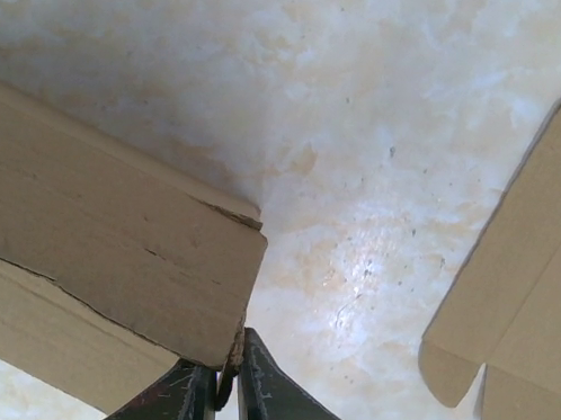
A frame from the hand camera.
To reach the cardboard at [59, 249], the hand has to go left.
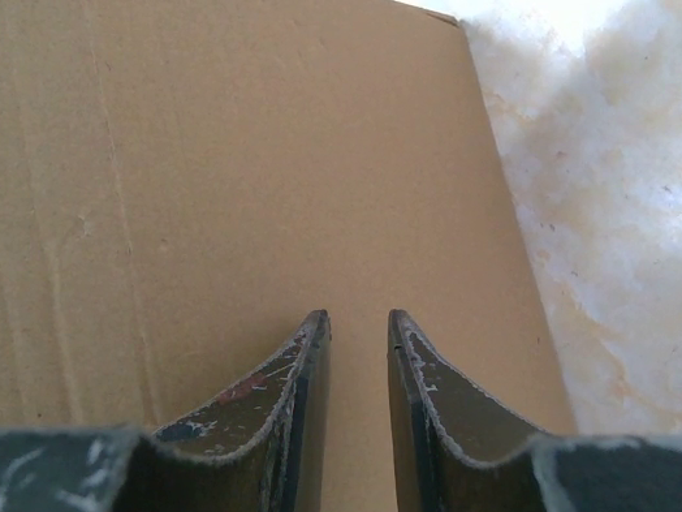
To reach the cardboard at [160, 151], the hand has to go left.
